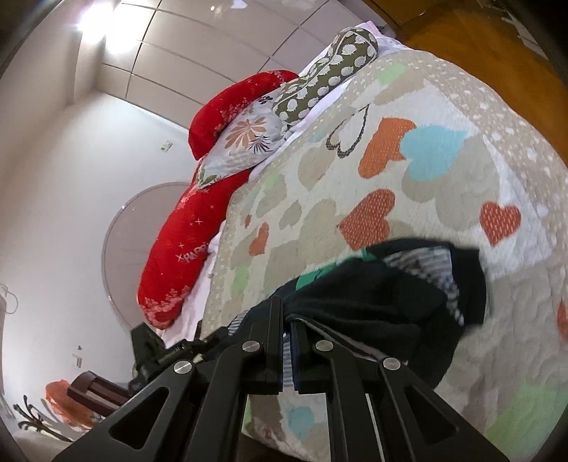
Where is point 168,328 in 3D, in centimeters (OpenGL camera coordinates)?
(-64.0, -48.0, -106.8)

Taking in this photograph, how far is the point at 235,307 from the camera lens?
493mm

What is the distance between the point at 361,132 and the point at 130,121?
2.653 meters

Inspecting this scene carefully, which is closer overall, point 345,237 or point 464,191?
point 464,191

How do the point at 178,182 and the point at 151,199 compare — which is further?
the point at 178,182

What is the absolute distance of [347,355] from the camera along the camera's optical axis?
0.068 m

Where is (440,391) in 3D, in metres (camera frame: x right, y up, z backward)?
(0.130, -0.119, -0.110)

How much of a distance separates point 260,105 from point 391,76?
612mm

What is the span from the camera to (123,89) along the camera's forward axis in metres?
1.586

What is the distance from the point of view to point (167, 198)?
5.861 feet

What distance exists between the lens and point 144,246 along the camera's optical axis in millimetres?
1530

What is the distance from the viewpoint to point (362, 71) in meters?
0.395

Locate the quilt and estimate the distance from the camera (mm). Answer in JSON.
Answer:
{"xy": [408, 178], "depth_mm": 222}

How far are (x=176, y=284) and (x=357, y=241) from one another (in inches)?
34.99

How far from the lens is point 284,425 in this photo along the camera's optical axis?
0.229m

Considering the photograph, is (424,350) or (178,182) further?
(178,182)

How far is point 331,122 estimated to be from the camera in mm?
437

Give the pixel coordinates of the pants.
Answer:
[373,306]

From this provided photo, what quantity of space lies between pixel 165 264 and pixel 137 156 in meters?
1.618
